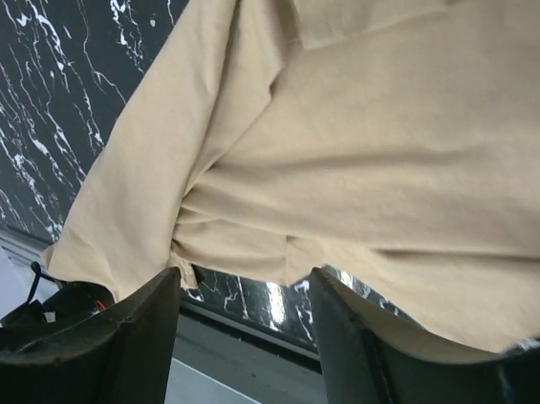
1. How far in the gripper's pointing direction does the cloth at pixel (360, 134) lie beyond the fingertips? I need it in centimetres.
approximately 10.2 cm
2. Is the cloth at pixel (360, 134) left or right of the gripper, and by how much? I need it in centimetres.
6.8 cm to the right
